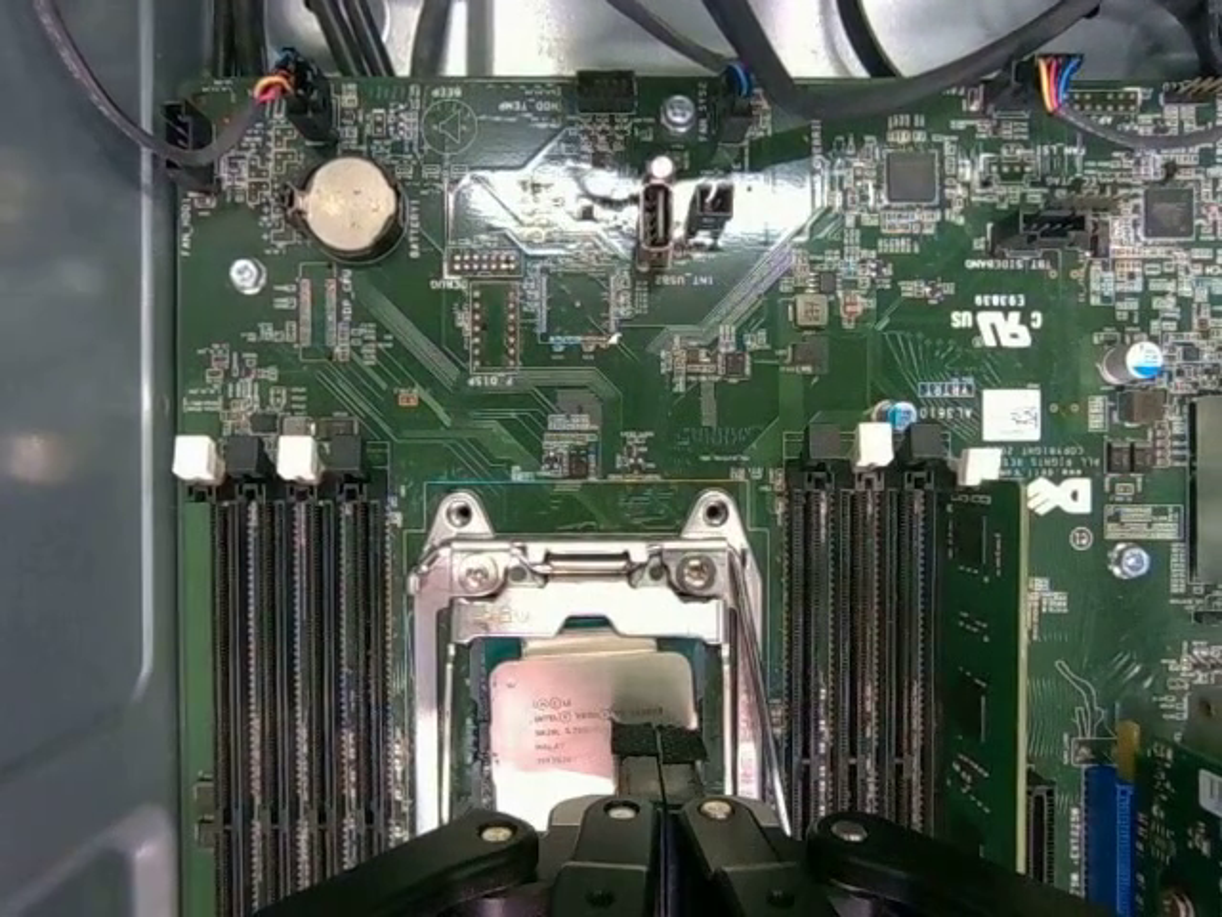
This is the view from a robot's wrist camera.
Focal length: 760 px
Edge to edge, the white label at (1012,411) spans 1.4 centimeters.
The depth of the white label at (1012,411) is 17.1 centimeters.
